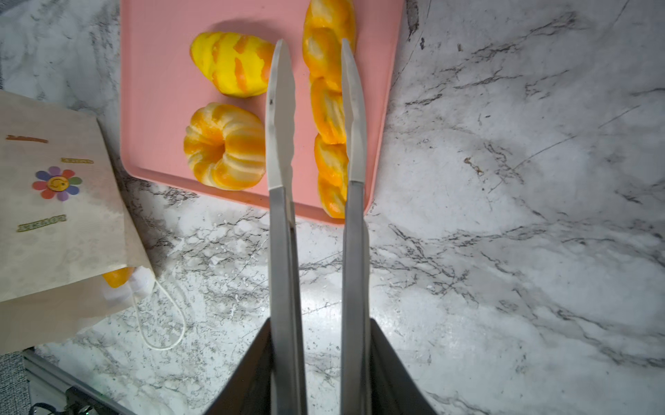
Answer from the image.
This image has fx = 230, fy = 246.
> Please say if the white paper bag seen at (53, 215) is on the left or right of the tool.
left
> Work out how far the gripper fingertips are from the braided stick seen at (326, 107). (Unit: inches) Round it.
7 in
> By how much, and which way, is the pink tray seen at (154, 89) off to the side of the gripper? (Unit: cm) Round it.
23 cm left
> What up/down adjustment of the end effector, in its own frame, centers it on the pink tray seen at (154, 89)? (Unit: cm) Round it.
7 cm up
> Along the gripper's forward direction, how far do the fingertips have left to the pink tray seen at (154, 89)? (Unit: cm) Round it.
30 cm
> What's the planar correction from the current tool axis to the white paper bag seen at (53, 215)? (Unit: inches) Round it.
13 in left, 2 in down
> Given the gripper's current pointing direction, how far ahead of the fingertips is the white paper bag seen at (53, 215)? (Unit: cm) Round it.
18 cm
